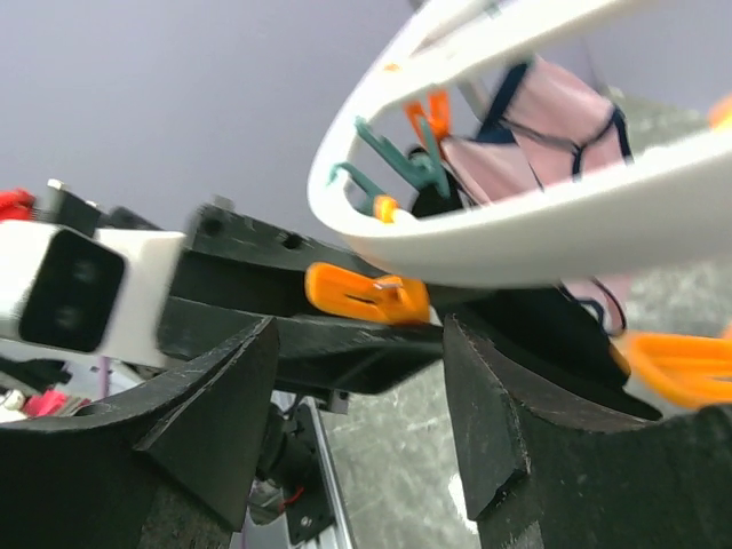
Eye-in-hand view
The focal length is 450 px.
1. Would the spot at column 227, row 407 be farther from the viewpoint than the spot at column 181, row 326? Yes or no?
no
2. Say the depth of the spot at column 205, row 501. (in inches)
3.4
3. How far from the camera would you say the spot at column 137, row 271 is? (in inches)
7.5
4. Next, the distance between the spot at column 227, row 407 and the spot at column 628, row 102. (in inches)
32.5
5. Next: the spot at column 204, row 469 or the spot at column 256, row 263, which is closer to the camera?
spot at column 204, row 469
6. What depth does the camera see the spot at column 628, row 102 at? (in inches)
28.5
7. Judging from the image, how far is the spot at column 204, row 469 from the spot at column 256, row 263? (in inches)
4.1
